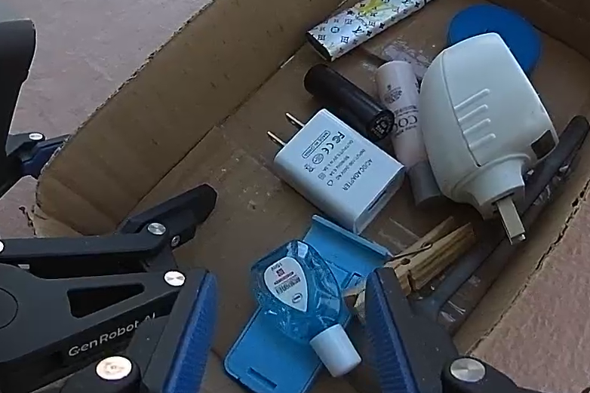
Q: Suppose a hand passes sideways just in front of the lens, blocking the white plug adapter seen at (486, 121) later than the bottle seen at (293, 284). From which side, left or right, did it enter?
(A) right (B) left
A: (B)
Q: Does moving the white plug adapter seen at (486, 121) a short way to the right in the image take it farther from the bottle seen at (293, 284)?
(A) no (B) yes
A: (B)
